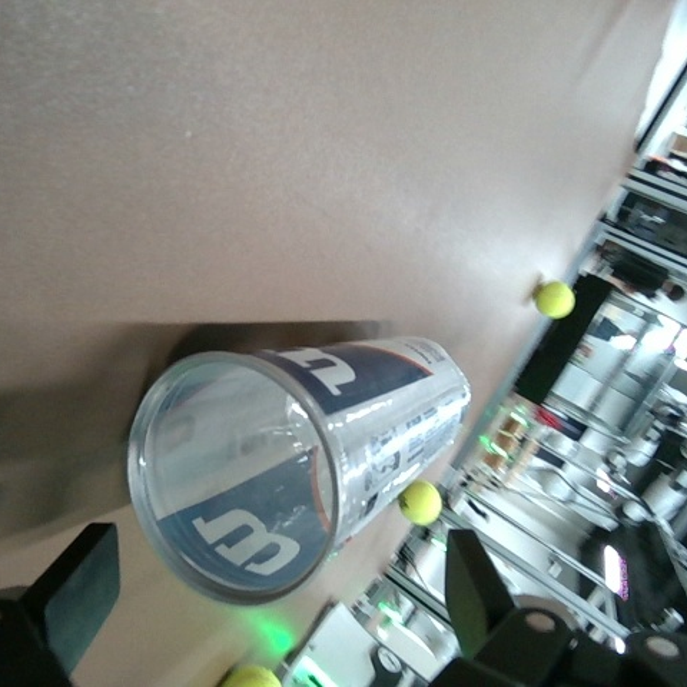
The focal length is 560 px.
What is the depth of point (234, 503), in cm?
20.1
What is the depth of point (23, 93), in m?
0.098
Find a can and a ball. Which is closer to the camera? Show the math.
Can: pixel (266, 454), depth ≈ 21.3 cm
Ball: pixel (553, 296), depth ≈ 97.1 cm
Depths: 21.3 < 97.1
Answer: can
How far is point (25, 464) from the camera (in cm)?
14.7
